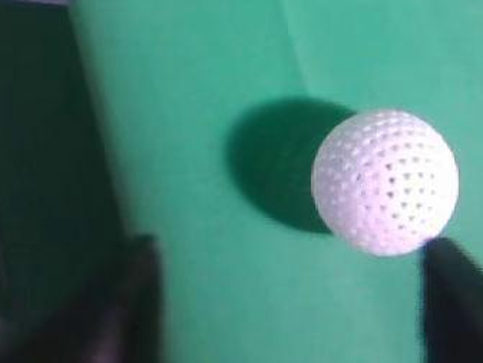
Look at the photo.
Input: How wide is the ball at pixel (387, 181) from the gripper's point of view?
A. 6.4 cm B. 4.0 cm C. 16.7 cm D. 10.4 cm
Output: B.
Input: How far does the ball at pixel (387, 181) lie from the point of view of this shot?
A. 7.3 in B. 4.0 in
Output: A.
